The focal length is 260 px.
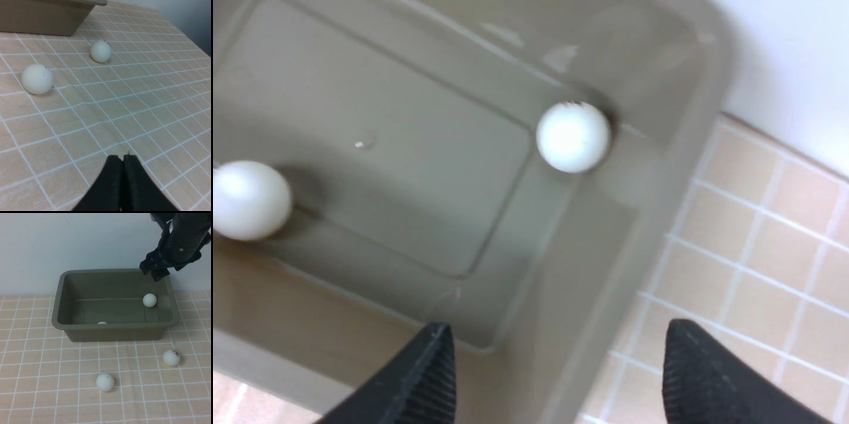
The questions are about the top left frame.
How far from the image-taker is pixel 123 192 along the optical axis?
0.308 ft

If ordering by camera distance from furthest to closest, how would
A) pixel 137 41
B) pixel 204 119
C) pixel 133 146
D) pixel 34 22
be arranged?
1. pixel 137 41
2. pixel 204 119
3. pixel 34 22
4. pixel 133 146

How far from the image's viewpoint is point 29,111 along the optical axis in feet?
1.07

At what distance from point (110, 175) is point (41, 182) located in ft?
0.62

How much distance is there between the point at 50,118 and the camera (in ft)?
1.09

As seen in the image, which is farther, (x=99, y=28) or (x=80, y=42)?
(x=99, y=28)

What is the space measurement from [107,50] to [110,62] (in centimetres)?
3.9

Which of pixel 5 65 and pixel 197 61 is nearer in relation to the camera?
pixel 5 65

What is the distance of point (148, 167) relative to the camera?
0.34 metres

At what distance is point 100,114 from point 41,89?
9.1 cm

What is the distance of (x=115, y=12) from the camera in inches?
28.55

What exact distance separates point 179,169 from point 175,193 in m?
0.04

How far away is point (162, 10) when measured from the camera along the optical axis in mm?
929

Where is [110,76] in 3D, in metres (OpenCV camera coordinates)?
(0.009, -0.052, 0.469)

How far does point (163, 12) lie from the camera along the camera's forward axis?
3.076ft

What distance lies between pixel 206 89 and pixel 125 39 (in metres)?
0.23

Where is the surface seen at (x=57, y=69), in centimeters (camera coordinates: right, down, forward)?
(-7.4, -5.5, 41.3)

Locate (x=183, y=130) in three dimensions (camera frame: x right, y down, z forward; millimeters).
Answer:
(133, 43, 446)

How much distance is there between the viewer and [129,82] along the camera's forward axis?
483mm

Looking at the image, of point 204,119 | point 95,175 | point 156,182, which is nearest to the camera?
point 95,175

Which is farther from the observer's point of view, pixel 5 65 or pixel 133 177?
pixel 5 65

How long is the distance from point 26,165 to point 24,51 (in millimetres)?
205

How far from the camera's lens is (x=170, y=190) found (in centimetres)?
33.2
